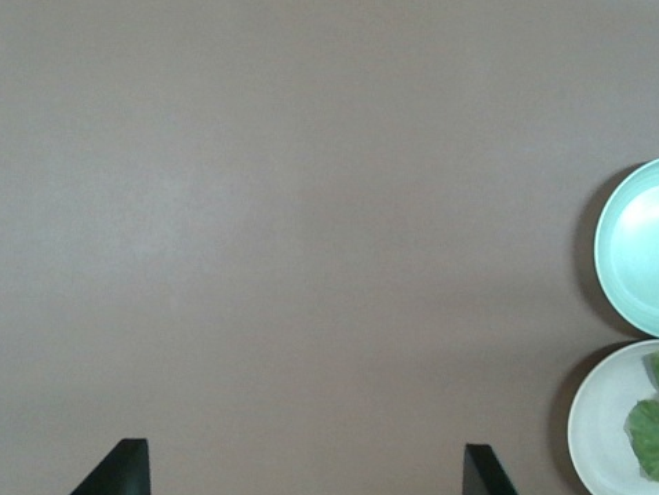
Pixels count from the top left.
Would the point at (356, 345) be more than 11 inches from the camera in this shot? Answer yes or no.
yes
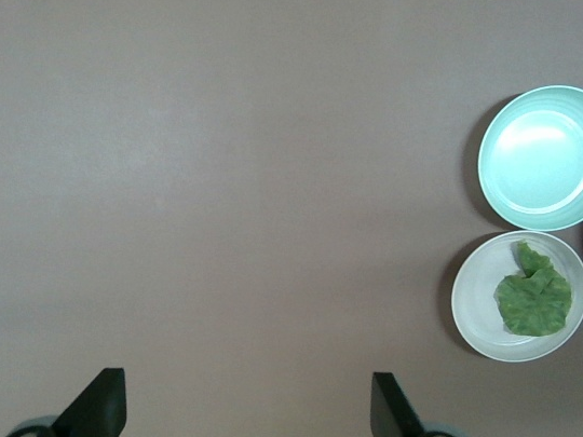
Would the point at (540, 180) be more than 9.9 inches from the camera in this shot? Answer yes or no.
yes
